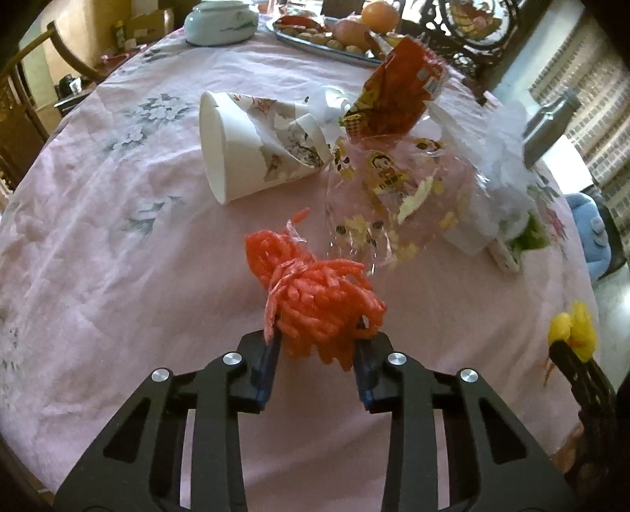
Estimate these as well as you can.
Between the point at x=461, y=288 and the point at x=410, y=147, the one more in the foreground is the point at x=410, y=147.
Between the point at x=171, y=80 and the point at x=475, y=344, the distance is 42.1cm.
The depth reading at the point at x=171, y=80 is 20.6cm.
